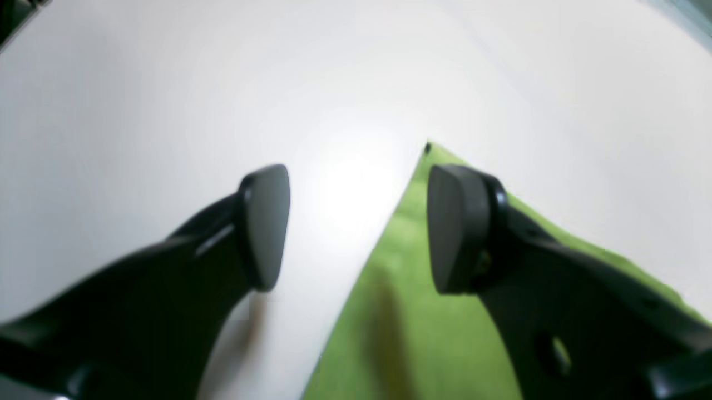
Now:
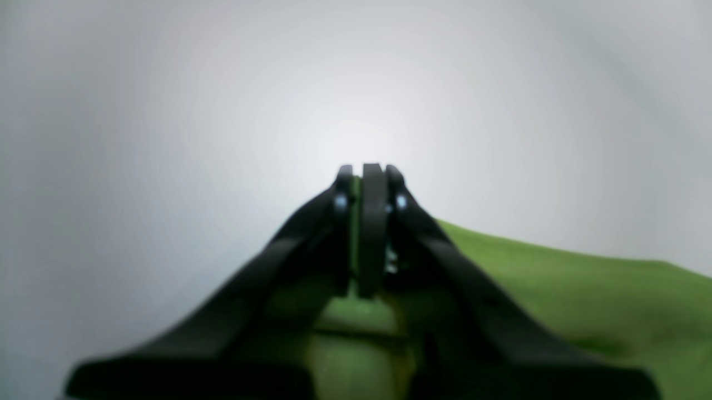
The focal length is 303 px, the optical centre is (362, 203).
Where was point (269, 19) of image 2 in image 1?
[346, 66]
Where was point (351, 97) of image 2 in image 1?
[396, 124]
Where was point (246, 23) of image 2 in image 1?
[330, 66]
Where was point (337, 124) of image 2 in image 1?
[386, 140]
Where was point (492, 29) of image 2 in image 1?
[496, 94]
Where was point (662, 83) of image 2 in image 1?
[611, 145]
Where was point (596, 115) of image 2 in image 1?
[563, 160]
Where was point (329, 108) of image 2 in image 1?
[381, 129]
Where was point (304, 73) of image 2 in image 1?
[366, 104]
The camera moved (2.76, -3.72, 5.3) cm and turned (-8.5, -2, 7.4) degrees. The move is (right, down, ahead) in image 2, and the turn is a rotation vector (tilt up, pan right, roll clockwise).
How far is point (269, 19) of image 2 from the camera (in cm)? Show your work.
Same point in image 1: (346, 66)
Lens distortion: small
Without the rotation = (346, 66) rotated by (8.5, 2, -7.4) degrees = (334, 11)
Parallax in x = 334 - 269 = 65 px
Pixels from centre = 334 - 362 = -28 px
Depth = (focal length × move right - pixels from centre × move ahead) / parallax = (303 × 2.76 - (-28) × 5.3) / 65 = (836.28 - (-148.4)) / 65 = 984.68 / 65 = 15.1 cm
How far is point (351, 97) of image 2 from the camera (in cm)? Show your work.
Same point in image 1: (396, 124)
Lens distortion: small
Without the rotation = (396, 124) rotated by (8.5, 2, -7.4) degrees = (395, 69)
Parallax in x = 395 - 351 = 44 px
Pixels from centre = 395 - 362 = 33 px
Depth = (focal length × move right - pixels from centre × move ahead) / parallax = (303 × 2.76 - 33 × 5.3) / 44 = (836.28 - 174.9) / 44 = 661.38 / 44 = 15.0 cm
